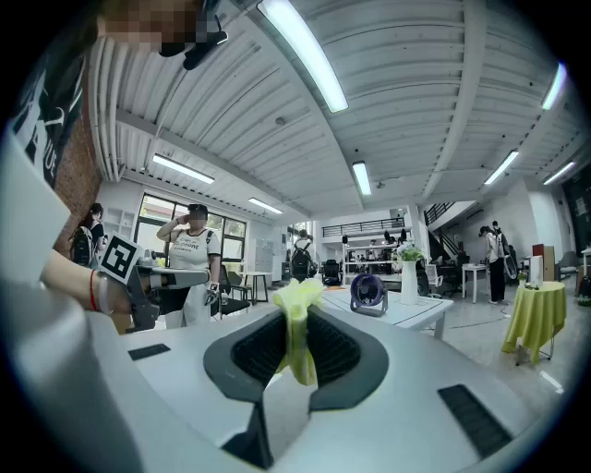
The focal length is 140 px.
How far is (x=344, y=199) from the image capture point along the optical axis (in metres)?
3.91

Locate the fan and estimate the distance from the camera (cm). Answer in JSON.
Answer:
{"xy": [368, 290], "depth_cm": 56.7}

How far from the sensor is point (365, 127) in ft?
5.27

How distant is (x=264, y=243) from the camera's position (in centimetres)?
513.7

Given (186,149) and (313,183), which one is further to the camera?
(313,183)

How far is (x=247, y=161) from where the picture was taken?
241.8 cm

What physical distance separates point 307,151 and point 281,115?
79.2 cm

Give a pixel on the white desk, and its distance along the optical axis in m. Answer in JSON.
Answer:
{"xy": [421, 311], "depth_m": 0.471}

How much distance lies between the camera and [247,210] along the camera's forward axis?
4.90 m

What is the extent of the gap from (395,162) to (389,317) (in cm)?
293.8

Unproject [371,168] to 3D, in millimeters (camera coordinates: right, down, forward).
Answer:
(1505, -1436, 2528)

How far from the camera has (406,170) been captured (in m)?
2.40

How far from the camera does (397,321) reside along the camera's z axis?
43.3cm

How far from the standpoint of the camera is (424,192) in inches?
119.02

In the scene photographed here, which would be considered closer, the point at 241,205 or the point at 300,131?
the point at 300,131

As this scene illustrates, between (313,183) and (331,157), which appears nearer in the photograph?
(331,157)

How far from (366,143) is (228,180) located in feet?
9.86

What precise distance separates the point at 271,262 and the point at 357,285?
500.7cm

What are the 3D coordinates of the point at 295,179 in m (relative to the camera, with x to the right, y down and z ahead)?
(-0.063, -1.340, 3.068)

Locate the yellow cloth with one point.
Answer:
[297,333]
